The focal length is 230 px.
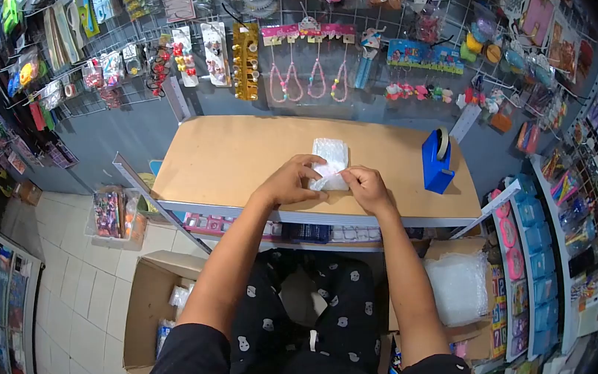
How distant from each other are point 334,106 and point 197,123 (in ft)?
1.333

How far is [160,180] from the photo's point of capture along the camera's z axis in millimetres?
507

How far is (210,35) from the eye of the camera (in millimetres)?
419

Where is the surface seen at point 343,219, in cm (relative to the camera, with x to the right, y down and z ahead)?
(13.7, 10.1, 69.7)

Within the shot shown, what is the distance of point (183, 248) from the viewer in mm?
1182

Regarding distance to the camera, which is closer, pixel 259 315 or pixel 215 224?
pixel 259 315

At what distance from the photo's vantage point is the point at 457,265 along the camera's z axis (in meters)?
0.615

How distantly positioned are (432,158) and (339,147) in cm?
25.1

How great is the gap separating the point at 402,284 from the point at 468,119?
54.1 cm

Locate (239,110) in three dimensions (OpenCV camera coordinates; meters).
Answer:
(-0.182, -0.239, 0.662)

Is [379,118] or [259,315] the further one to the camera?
[379,118]

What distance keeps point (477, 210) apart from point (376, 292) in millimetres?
391

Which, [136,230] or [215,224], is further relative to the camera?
[136,230]

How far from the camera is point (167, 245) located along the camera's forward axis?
1134 mm

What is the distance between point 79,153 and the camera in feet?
3.042

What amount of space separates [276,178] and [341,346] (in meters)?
0.457

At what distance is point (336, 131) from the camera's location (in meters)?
0.597

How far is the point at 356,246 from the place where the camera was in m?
0.671

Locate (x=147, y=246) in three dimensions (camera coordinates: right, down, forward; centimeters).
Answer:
(-91.2, 36.3, 112.2)

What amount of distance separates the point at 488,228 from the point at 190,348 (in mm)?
1680

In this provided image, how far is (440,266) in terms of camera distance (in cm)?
61.8
